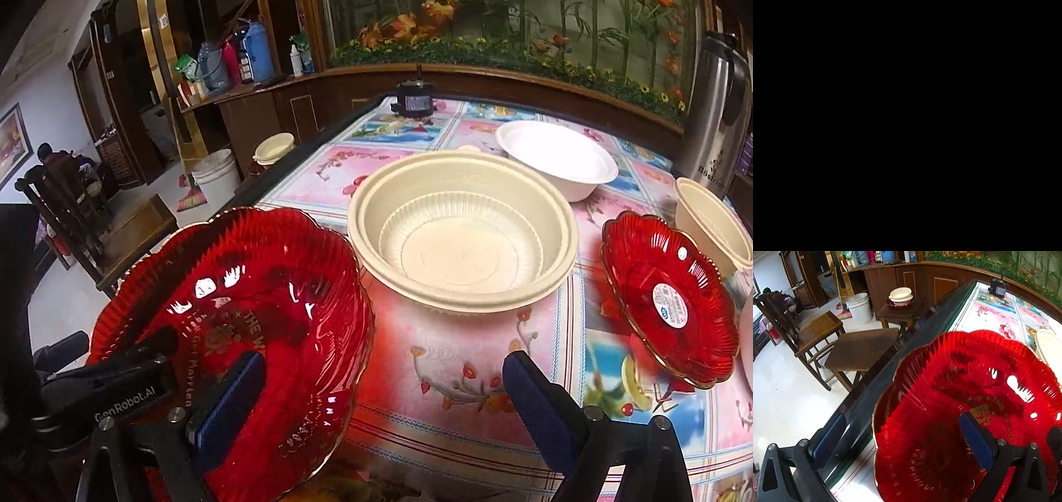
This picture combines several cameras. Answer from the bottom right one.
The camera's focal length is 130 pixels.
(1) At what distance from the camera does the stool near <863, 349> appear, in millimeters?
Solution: 616
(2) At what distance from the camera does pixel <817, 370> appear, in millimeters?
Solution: 1013
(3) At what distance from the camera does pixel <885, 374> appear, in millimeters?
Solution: 158
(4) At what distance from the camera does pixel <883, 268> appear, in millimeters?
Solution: 960
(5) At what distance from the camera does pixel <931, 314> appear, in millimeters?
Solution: 232
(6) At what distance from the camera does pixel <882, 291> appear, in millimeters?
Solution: 1202
